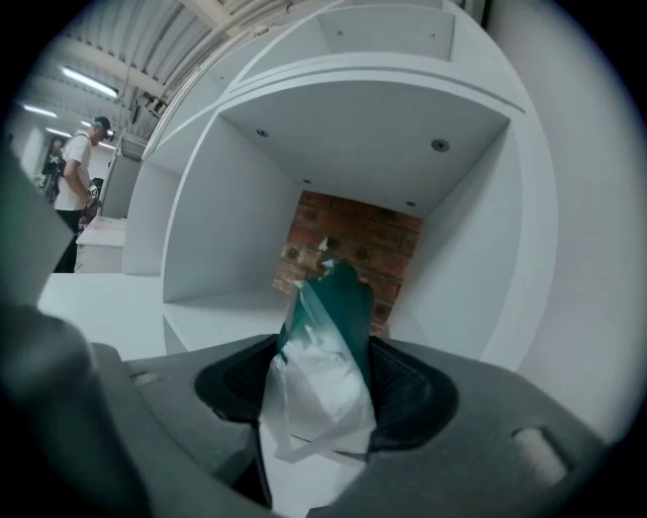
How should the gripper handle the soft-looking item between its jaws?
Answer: Hold it with a gentle but steady grip so that it doesn't get crushed or slip out.
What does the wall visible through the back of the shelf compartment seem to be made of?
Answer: It seems to be made of brick.
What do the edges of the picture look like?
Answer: Dark and rounded, with fisheye distortion.
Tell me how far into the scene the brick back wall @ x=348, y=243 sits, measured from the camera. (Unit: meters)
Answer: around 0.394m
